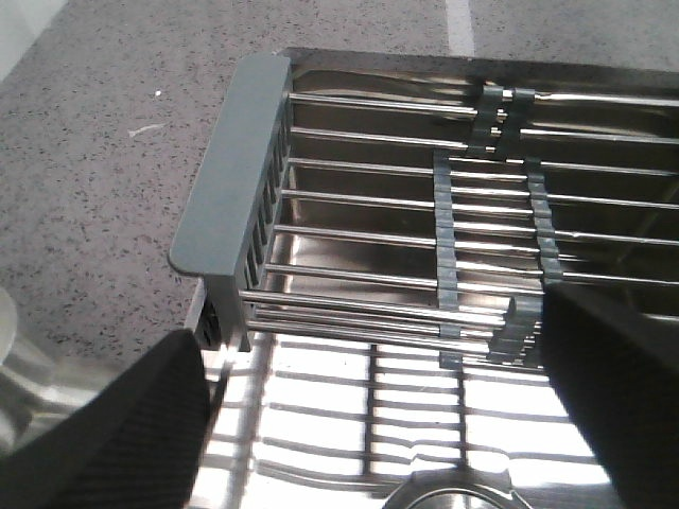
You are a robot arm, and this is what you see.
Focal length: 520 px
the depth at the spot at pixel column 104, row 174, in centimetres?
Somewhere near 30 cm.

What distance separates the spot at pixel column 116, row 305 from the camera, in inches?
Its depth is about 10 in.

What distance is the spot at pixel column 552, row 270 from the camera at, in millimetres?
Estimated at 345 mm.

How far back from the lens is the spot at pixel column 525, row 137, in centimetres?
That's 38 cm.

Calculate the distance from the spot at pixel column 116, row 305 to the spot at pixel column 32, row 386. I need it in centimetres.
I'd say 11 cm.

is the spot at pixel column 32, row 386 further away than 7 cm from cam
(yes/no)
yes

